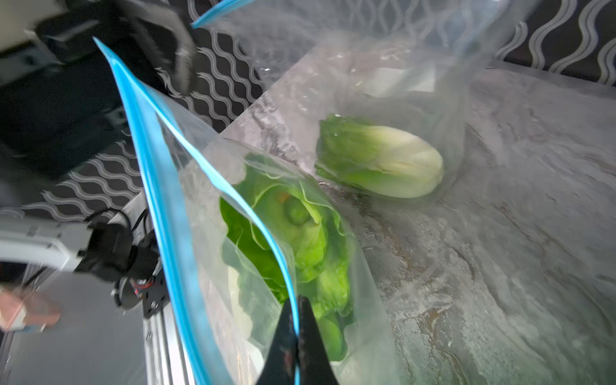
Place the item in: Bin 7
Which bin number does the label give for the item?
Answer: Bin 7
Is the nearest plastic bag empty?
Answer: No, it has something in it.
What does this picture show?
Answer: Clear plastic bags holding leafy green vegetables are on a grey surface, with parts of robotic equipment visible at the left.
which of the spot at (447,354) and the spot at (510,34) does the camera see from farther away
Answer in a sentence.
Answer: That would be the spot at (510,34).
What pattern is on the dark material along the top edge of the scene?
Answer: Pale wavy lines
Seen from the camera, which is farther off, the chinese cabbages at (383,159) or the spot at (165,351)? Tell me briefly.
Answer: the spot at (165,351)
